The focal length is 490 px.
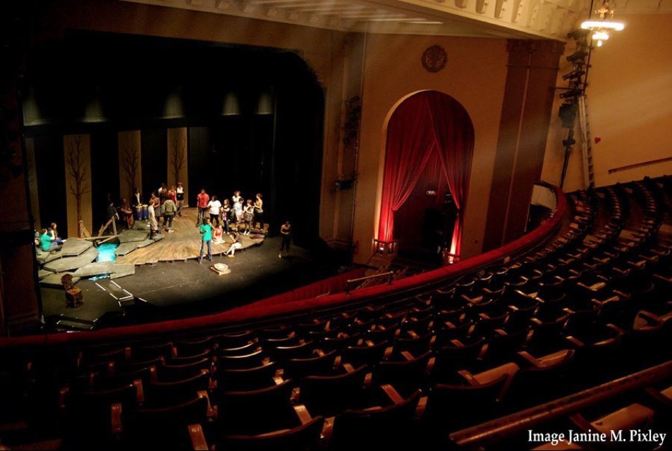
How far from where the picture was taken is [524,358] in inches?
124

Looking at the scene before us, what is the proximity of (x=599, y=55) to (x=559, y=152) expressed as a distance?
205cm

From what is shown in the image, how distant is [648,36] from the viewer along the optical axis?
9.55 meters

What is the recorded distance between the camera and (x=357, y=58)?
12078 millimetres

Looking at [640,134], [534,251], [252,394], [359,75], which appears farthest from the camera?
[359,75]

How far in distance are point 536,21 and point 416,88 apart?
312 centimetres

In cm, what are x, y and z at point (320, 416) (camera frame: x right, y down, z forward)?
(-6, 80, 207)

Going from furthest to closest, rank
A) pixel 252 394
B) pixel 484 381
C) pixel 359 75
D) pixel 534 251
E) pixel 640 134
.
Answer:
pixel 359 75, pixel 640 134, pixel 534 251, pixel 484 381, pixel 252 394

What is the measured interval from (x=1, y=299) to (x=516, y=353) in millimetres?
6950

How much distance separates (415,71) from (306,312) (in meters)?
8.16

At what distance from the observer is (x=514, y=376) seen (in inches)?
95.9

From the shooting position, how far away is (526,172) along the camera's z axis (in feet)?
33.9

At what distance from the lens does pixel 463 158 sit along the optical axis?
11469mm

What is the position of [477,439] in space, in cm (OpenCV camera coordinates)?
(39, 59, 136)

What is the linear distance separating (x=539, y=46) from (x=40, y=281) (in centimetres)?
1047

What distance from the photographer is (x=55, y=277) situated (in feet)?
30.3

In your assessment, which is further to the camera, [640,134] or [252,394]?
[640,134]

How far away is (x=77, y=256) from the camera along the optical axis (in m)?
10.3

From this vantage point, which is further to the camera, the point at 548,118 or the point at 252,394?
the point at 548,118

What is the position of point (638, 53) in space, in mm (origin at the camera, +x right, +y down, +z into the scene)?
(5925, -3377, 9688)

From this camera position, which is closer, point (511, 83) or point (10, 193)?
point (10, 193)

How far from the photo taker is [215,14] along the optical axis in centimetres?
959

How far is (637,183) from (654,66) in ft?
7.47
